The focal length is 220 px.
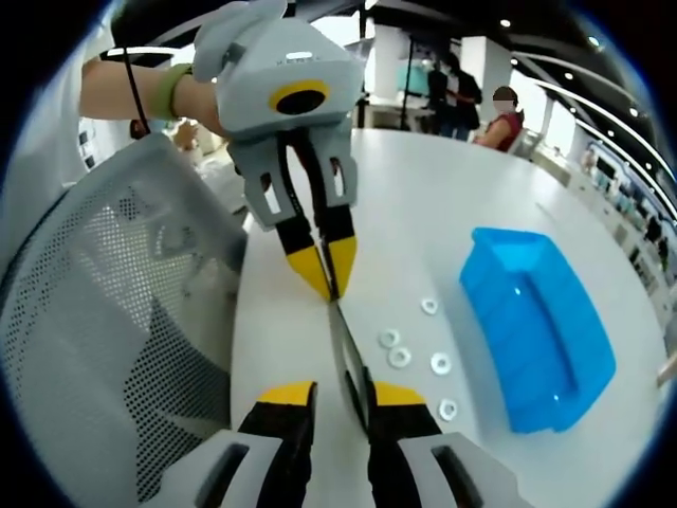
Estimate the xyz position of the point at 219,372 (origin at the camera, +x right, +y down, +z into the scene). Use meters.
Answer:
(-0.100, 0.083, 0.152)

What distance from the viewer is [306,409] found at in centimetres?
7.6

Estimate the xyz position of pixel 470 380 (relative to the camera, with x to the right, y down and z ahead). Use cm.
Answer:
(9.5, 8.0, 13.1)

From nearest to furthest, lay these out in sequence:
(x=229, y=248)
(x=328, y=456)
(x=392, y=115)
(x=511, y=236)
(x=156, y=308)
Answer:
1. (x=328, y=456)
2. (x=156, y=308)
3. (x=511, y=236)
4. (x=229, y=248)
5. (x=392, y=115)

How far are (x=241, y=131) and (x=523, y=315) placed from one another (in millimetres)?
207

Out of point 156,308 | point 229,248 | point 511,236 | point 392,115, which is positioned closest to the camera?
point 156,308

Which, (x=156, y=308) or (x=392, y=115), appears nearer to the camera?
(x=156, y=308)

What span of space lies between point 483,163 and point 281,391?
687mm

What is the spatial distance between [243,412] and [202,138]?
159.32 inches

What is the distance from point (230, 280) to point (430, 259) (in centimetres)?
20.3

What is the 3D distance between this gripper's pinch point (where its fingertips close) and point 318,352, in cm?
3.1

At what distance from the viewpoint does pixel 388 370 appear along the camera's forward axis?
14.1 centimetres

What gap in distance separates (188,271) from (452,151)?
66.2 cm

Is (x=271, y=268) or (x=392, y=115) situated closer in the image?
(x=271, y=268)

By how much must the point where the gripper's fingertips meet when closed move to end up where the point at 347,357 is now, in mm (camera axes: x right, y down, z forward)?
(0, -2, 22)

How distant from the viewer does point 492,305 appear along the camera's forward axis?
0.145 m

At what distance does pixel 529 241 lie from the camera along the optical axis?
17.1cm

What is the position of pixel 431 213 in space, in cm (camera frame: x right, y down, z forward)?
(11.9, -7.8, 27.4)

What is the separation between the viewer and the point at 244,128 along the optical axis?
3.77 inches

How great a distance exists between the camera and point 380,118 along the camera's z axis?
222.1cm

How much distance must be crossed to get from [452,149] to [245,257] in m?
0.637

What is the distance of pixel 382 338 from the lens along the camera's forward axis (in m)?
0.158

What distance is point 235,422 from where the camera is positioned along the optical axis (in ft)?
0.362

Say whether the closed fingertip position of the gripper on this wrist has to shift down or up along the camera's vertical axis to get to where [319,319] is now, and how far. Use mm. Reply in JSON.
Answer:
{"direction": "up", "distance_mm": 26}

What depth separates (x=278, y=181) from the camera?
132 millimetres

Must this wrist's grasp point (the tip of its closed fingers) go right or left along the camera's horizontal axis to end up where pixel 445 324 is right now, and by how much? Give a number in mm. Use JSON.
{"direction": "right", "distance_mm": 81}
